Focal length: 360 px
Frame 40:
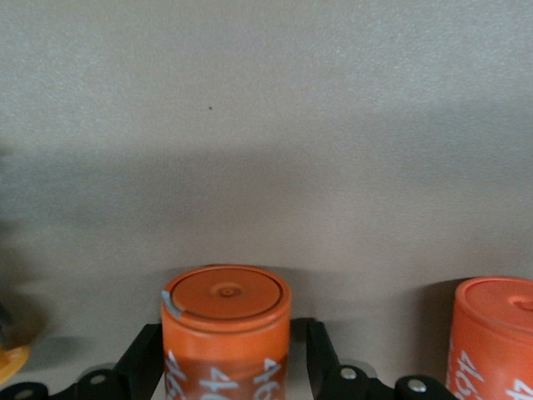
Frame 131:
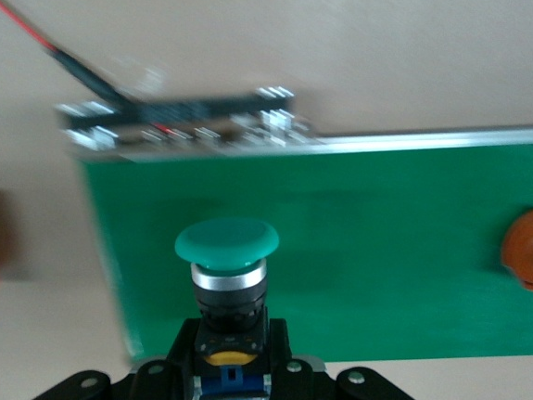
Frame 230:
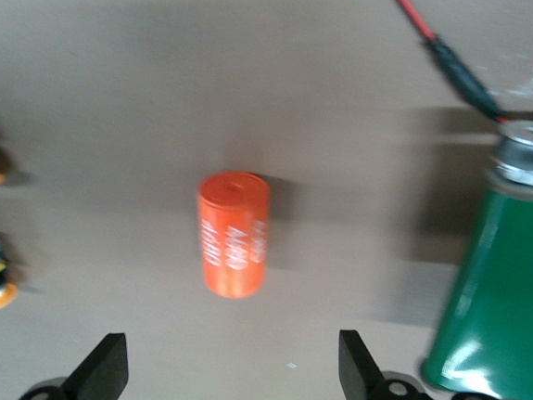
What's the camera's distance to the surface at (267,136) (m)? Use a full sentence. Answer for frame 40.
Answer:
Seen from the camera, the surface at (267,136) lies at a depth of 0.135 m.
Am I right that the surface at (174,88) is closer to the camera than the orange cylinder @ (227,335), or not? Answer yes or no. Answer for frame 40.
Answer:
No.
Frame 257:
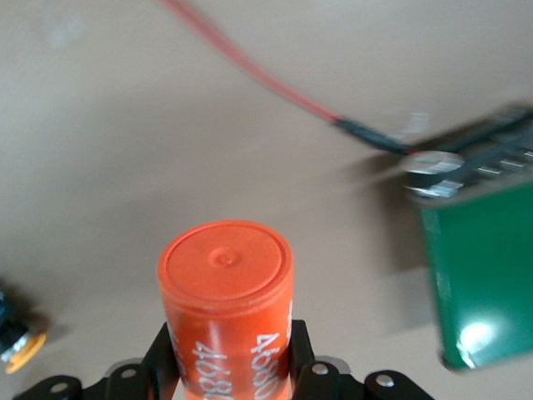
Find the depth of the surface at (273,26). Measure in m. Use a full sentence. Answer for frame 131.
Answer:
The surface at (273,26) sits 0.226 m from the camera.
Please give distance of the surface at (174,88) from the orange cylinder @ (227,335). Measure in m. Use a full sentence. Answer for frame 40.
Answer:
As the crow flies, the surface at (174,88) to the orange cylinder @ (227,335) is 0.088 m.
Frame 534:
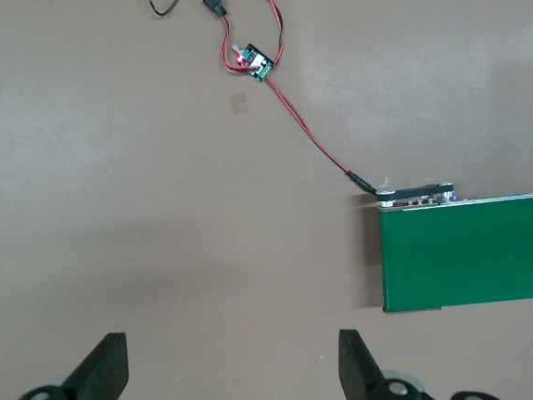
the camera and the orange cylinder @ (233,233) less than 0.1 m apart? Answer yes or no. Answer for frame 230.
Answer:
No.
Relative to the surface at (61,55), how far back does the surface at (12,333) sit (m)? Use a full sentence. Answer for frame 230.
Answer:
Depth-wise, the surface at (12,333) exceeds the surface at (61,55) by 0.194 m.
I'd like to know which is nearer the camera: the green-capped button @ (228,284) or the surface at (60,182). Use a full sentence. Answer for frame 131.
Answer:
Of the green-capped button @ (228,284) and the surface at (60,182), the shallower in depth is the green-capped button @ (228,284).
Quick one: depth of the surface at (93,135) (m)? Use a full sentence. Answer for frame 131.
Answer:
The distance between the lens and the surface at (93,135) is 0.186 m.
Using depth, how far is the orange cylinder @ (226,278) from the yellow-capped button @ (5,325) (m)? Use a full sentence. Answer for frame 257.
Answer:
The distance separating the orange cylinder @ (226,278) and the yellow-capped button @ (5,325) is roughly 0.301 m.
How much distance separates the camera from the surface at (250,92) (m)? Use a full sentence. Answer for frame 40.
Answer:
Along the camera's viewing axis, the surface at (250,92) is 0.131 m out.
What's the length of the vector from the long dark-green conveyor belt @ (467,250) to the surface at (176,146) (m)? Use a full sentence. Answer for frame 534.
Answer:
The estimated distance from the surface at (176,146) to the long dark-green conveyor belt @ (467,250) is 0.456 m.
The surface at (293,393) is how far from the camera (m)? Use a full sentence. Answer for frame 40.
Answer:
Relative to the camera, the surface at (293,393) sits at a depth of 0.160 m.
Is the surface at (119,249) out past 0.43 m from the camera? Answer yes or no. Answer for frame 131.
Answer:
No.
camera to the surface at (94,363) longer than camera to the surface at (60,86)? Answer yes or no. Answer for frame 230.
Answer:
No.
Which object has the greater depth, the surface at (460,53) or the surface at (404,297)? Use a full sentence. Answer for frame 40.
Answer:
Between the surface at (460,53) and the surface at (404,297), the one lying at greater depth is the surface at (404,297).
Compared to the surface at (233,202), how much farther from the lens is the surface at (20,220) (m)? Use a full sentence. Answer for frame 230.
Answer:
The difference in camera distance, the surface at (20,220) minus the surface at (233,202), is 0.092 m.
